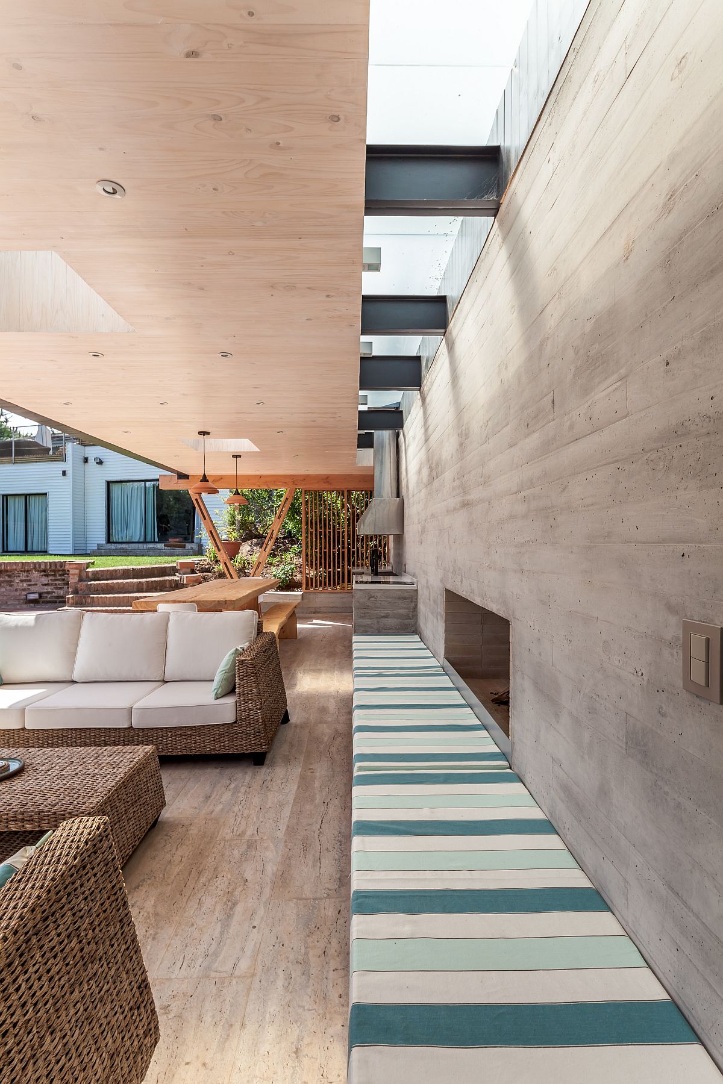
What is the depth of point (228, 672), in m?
3.428
